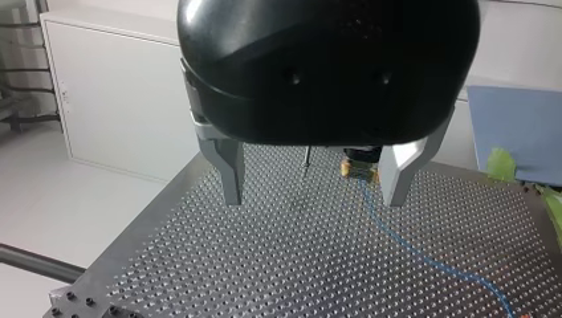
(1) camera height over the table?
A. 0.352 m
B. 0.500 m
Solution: B
